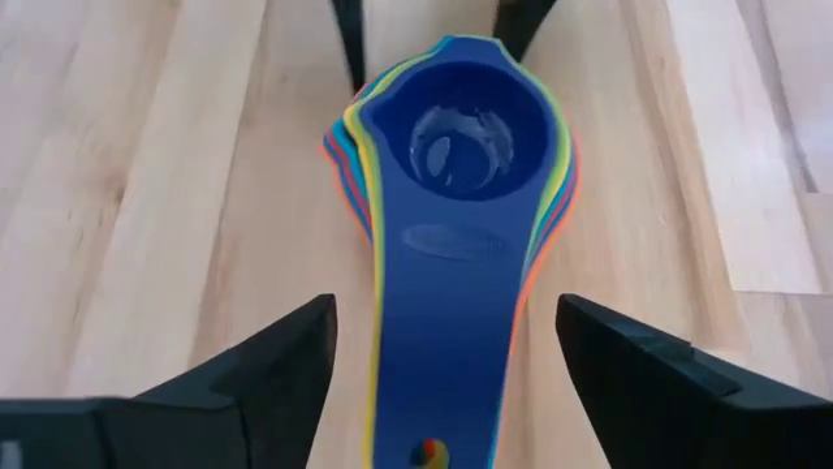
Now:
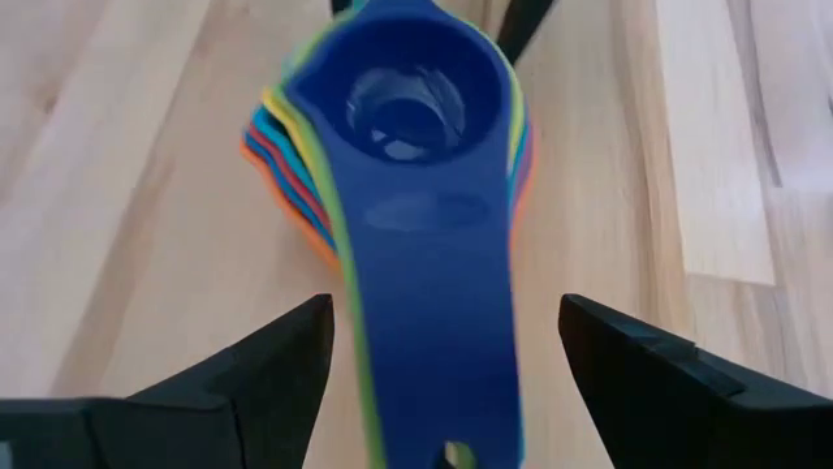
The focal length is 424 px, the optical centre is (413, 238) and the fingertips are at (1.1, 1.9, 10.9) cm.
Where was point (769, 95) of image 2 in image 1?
[792, 99]
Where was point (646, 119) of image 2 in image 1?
[676, 142]
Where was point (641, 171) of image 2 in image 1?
[678, 196]
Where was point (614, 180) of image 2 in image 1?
[654, 206]
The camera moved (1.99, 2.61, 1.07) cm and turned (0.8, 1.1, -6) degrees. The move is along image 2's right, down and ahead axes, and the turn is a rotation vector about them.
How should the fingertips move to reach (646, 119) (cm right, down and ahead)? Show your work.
Match in image 1: (676, 142)
Lens distortion: small
Corrected for the turn = (676, 142) rotated by (-0.8, -1.1, 6) degrees = (672, 176)
Disparity in y = 176 - 119 = 57 px
Pixels from centre = 176 - 238 = -62 px
Depth = (focal length × move down - pixels from centre × move ahead) / disparity = (424 × 2.61 - (-62) × 1.07) / 57 = (1106.64 - (-66.34)) / 57 = 1172.98 / 57 = 20.6 cm
Right of the camera ≈ 11.4 cm
Down from the camera ≈ -5.9 cm
From the fingertips = (right, down, depth) - fingertips = (11.4, -5.9, 20.6) - (1.1, 1.9, 10.9) = (10.3, -7.8, 9.7) cm
Would the fingertips close on that exact spot? no
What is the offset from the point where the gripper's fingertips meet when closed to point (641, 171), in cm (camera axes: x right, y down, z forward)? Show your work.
Match in image 1: (678, 196)
Lens distortion: small
Corrected for the turn = (678, 196) rotated by (-0.8, -1.1, 6) degrees = (669, 230)
Disparity in y = 230 - 171 = 59 px
Pixels from centre = 230 - 238 = -8 px
Depth = (focal length × move down - pixels from centre × move ahead) / disparity = (424 × 2.61 - (-8) × 1.07) / 59 = (1106.64 - (-8.56)) / 59 = 1115.2 / 59 = 18.9 cm
Right of the camera = (x - centre x) × depth / focal length = (641 - 413) × 18.9 / 424 = 10.2 cm
Down from the camera = (y - centre y) × depth / focal length = (171 - 238) × 18.9 / 424 = -3.0 cm
From the fingertips = (right, down, depth) - fingertips = (10.2, -3.0, 18.9) - (1.1, 1.9, 10.9) = (9.1, -4.9, 8.0) cm
Would the fingertips close on that exact spot? no
